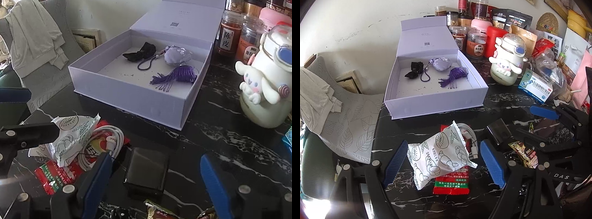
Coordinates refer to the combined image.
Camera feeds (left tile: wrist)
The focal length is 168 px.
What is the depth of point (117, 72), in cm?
35.3
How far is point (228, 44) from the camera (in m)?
0.406
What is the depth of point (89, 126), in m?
0.194
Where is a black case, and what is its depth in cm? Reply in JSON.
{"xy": [146, 174], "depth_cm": 16.7}
